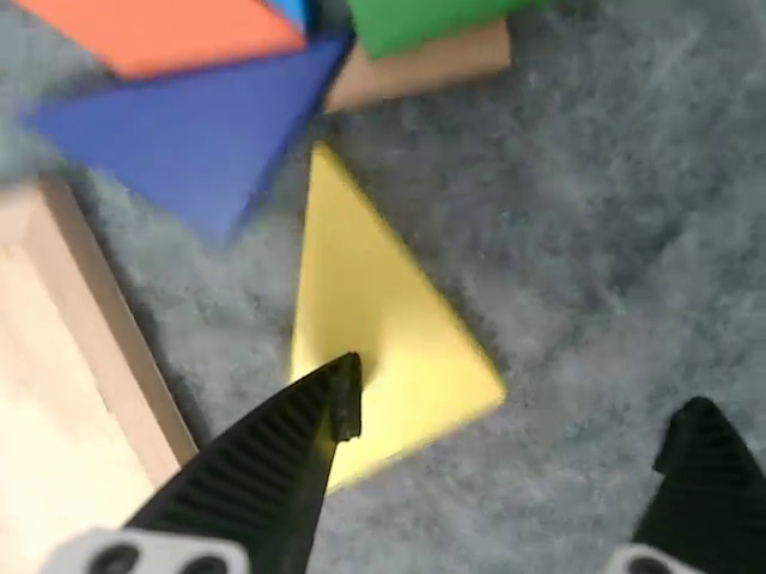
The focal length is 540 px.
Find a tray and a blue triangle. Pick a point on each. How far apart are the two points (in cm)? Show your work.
Tray: pixel (103, 300), depth ≈ 11.7 cm
Blue triangle: pixel (202, 130), depth ≈ 10.1 cm
Gap across the image ≈ 4.2 cm
Depth gap = 11.7 − 10.1 = 1.6 cm
Distance = √(gap across the image² + depth gap²) = √(4.2² + 1.6²) = 4.5 cm
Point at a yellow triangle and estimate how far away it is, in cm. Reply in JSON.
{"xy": [383, 300], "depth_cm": 11.5}
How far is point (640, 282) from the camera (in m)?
0.117
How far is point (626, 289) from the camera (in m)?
0.118
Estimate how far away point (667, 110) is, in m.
0.104
